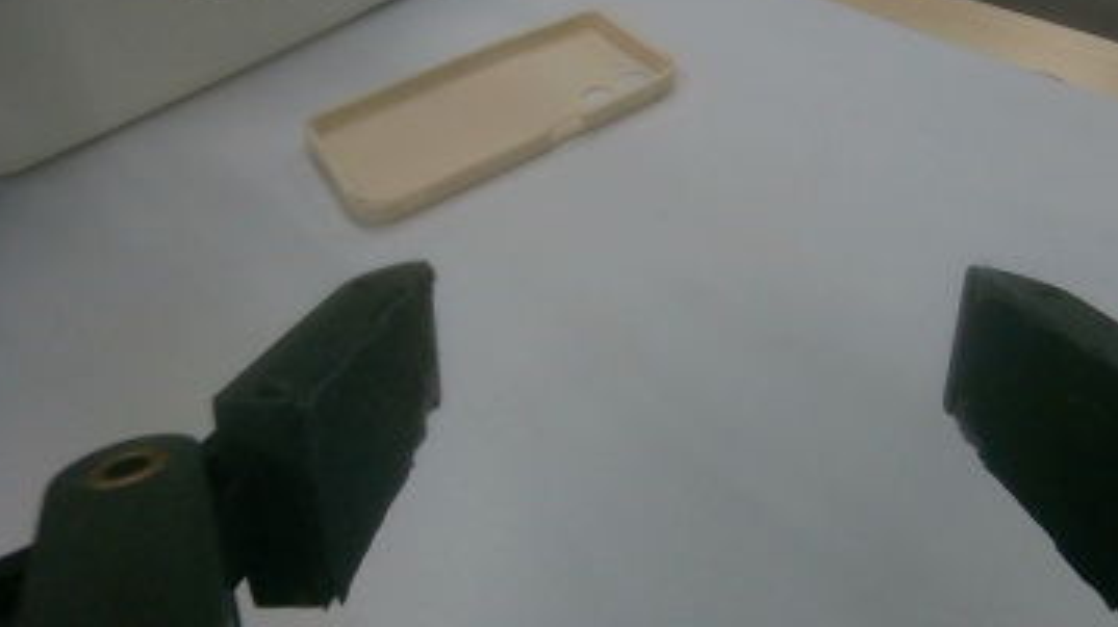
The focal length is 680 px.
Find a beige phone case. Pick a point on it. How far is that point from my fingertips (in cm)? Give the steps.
Where the fingertips would meet: at (683, 292), depth ≈ 11.2 cm
Beige phone case: at (445, 129), depth ≈ 32.2 cm
Forward = object depth − fingertip depth = 32.2 − 11.2 = 21.0 cm
Right of the fingertips ≈ -9.7 cm
Down from the fingertips ≈ -6.5 cm
Distance = √(forward² + right² + down²) = √(21.0² + (-9.7)² + (-6.5)²) = 24.0 cm
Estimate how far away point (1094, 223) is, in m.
0.272
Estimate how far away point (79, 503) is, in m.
0.056
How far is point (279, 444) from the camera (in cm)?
6.4
